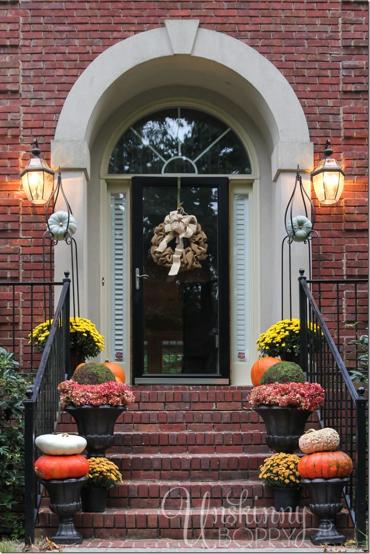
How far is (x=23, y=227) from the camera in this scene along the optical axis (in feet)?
23.3

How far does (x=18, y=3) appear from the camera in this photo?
7.29 m

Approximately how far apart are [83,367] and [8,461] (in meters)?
0.83

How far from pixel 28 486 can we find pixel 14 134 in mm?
3810

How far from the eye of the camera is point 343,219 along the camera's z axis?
720 cm

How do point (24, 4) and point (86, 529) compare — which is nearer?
point (86, 529)

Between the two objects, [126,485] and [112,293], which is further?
[112,293]

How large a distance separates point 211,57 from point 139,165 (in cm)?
134

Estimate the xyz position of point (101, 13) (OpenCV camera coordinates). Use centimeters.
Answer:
(-81, -258, 730)

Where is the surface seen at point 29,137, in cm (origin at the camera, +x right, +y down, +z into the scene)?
(-150, -135, 720)

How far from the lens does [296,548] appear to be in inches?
176

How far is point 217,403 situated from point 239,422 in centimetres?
29

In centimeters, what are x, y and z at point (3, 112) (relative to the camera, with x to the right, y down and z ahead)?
(-176, -159, 722)

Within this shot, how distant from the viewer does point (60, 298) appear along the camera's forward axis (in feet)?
19.0

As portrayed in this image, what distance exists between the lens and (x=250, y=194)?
7809 millimetres

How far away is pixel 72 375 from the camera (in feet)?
20.4

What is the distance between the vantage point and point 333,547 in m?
4.49

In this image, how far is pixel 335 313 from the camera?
714cm

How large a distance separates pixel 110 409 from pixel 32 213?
270 centimetres

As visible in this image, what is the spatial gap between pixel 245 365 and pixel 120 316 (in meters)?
1.38
